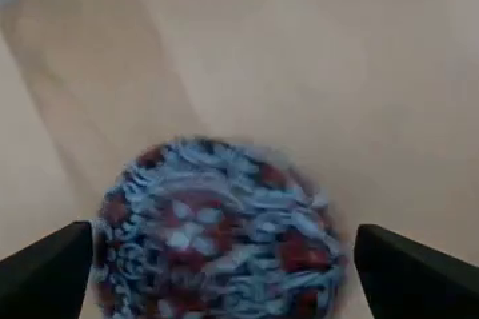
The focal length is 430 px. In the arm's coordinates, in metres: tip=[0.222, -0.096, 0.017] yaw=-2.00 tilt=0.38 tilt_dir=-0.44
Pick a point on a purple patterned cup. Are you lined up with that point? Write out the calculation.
Purple patterned cup: at (223, 271)
Going straight down, the gripper lands at: (230, 243)
Offset right in the image ≈ -0.002 m
Offset up in the image ≈ -0.005 m
Image right, in the arm's axes = (cos(yaw), sin(yaw)) = (cos(-2.00), sin(-2.00)) = (-0.416, -0.909)
Image up, in the arm's axes = (-sin(yaw), cos(yaw)) = (0.909, -0.416)
Move = offset right * image right + offset up * image up = -0.002 * (-0.416, -0.909) + (-0.005) * (0.909, -0.416) = (-0.004, 0.004) m
Goal = tip + move = (0.222, -0.096) + (-0.004, 0.004) = (0.218, -0.092) m
Distance to move = sqrt((-0.004)^2 + 0.004^2) = 0.006 m
Lined up (within 0.02 m)? 0.006 < 0.02, so yes
